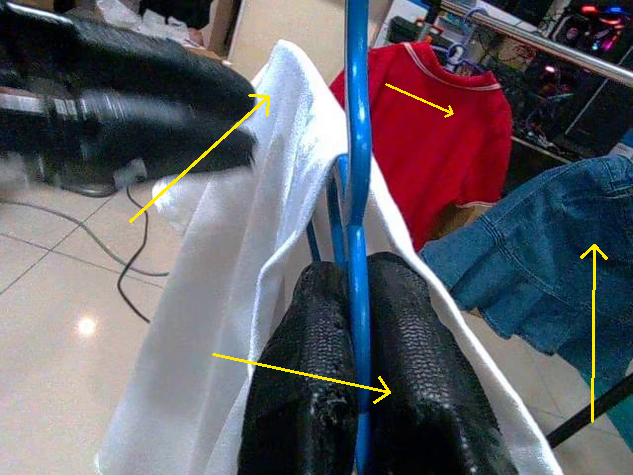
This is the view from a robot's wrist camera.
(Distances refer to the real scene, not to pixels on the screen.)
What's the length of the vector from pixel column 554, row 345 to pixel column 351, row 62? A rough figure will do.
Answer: around 81 cm
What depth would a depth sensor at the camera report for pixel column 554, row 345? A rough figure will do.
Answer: around 73 cm
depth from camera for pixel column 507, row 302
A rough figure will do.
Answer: around 71 cm
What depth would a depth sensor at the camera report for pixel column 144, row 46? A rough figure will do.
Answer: around 12 cm
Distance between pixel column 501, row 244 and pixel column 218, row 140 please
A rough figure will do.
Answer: around 62 cm
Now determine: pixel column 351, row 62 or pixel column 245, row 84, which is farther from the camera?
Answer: pixel column 245, row 84
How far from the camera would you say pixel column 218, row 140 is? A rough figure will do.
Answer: around 13 cm
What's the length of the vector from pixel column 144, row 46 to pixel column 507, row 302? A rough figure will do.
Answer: around 74 cm
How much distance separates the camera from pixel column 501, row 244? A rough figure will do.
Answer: around 65 cm
